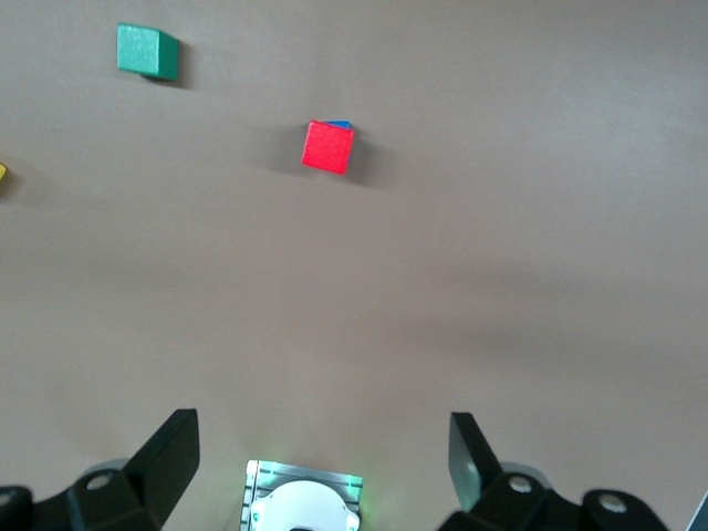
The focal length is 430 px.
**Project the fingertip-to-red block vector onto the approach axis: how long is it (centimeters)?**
33.5 cm

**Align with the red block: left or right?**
left

